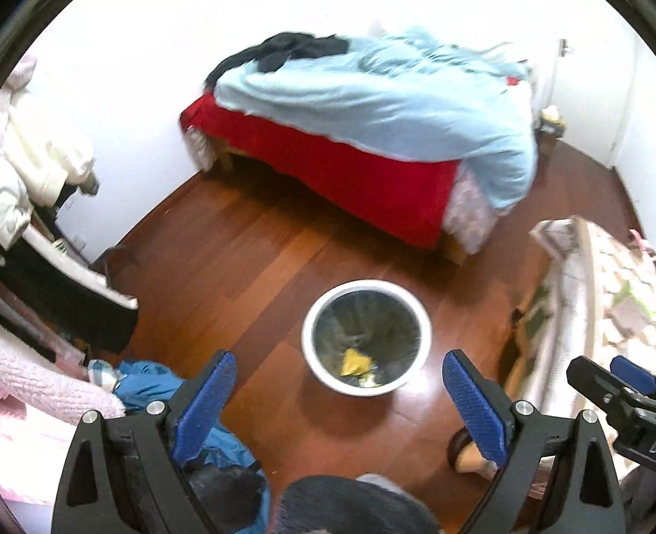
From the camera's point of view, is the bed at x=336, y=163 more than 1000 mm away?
nope

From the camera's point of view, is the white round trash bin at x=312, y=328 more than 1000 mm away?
nope

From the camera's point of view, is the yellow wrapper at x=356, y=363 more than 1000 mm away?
nope

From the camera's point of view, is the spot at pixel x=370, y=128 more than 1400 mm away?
nope

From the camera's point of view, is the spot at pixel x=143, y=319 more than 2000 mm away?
nope

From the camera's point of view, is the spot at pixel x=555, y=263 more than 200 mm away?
yep

